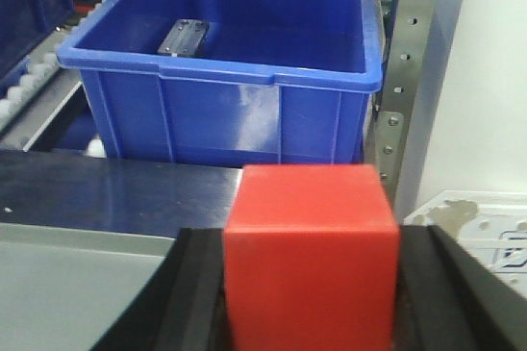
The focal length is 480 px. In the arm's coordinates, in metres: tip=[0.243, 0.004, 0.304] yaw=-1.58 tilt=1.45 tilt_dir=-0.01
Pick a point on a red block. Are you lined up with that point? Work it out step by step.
Red block: at (313, 241)
Going straight down, the gripper lands at: (307, 249)
Gap right in the picture ≈ 0.000 m
Gap up in the picture ≈ -0.022 m
Picture right, in the arm's axes = (cos(yaw), sin(yaw)) = (cos(-1.58), sin(-1.58)) = (-0.009, -1.000)
Picture up, in the arm's axes = (-sin(yaw), cos(yaw)) = (1.000, -0.009)
Move = gap right * picture right + gap up * picture up = 0.000 * (-0.009, -1.000) + (-0.022) * (1.000, -0.009) = (-0.022, 0.000) m
Target = tip + move = (0.243, 0.004) + (-0.022, 0.000) = (0.221, 0.004) m
Distance to move = sqrt((-0.022)^2 + 0.000^2) = 0.022 m
Lined up (within 0.02 m)? 0.022 >= 0.02, so no
